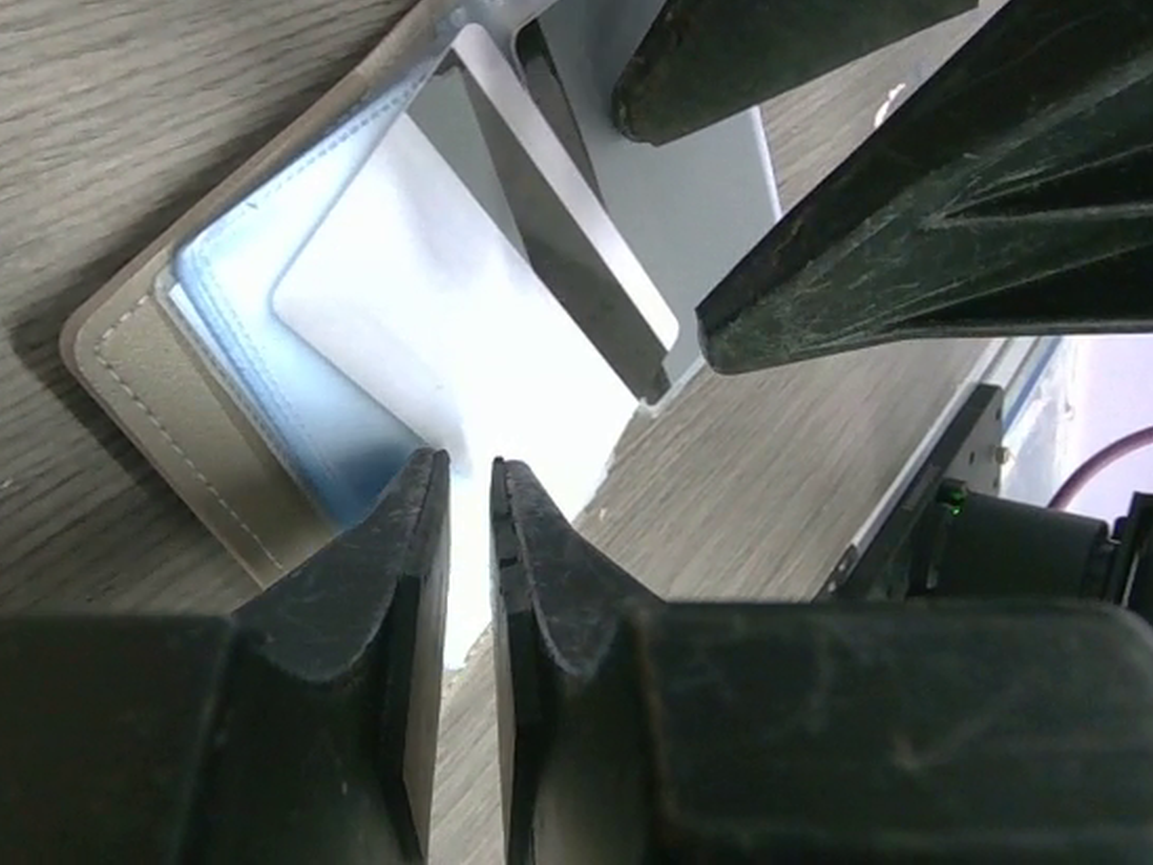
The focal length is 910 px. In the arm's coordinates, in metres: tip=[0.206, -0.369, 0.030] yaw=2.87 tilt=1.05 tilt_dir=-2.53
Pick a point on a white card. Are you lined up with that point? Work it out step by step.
White card: pixel (427, 303)
Going straight down, the gripper lands at: (402, 461)
Offset right in the picture ~ -0.006 m (measured parallel to the ground, though from here the point appears right of the landing spot)
Offset up in the picture ~ 0.028 m
Picture right, in the arm's axes = (cos(yaw), sin(yaw)) = (cos(2.87), sin(2.87)) = (-0.963, 0.268)
Picture up, in the arm's axes = (-sin(yaw), cos(yaw)) = (-0.268, -0.963)
Move = offset right * picture right + offset up * picture up = -0.006 * (-0.963, 0.268) + 0.028 * (-0.268, -0.963) = (-0.002, -0.029) m
Target = tip + move = (0.206, -0.369) + (-0.002, -0.029) = (0.204, -0.398) m
Distance to move = sqrt((-0.002)**2 + (-0.029)**2) = 0.029 m
Lined up (within 0.02 m)? 0.029 >= 0.02, so no
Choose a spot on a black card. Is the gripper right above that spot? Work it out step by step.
Black card: pixel (582, 255)
Going straight down, the gripper lands at: (402, 461)
Offset right in the picture ~ 0.030 m
Offset up in the picture ~ 0.035 m
Picture right, in the arm's axes = (cos(yaw), sin(yaw)) = (cos(2.87), sin(2.87)) = (-0.963, 0.268)
Picture up, in the arm's axes = (-sin(yaw), cos(yaw)) = (-0.268, -0.963)
Move = offset right * picture right + offset up * picture up = 0.030 * (-0.963, 0.268) + 0.035 * (-0.268, -0.963) = (-0.038, -0.026) m
Target = tip + move = (0.206, -0.369) + (-0.038, -0.026) = (0.168, -0.395) m
Distance to move = sqrt((-0.038)**2 + (-0.026)**2) = 0.046 m
Lined up (within 0.02 m)? 0.046 >= 0.02, so no
